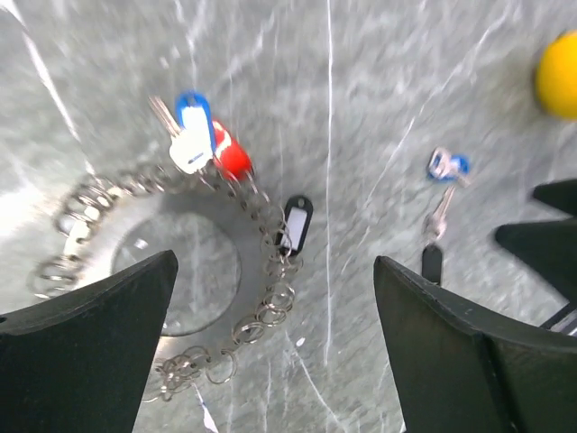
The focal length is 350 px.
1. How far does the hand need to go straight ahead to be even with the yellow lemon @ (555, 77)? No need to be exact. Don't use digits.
two hundred thirty-nine millimetres
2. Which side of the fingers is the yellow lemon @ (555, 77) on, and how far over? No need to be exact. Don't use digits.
two hundred sixty millimetres right
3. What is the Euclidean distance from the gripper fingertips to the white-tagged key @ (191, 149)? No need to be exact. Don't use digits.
one hundred twenty-nine millimetres
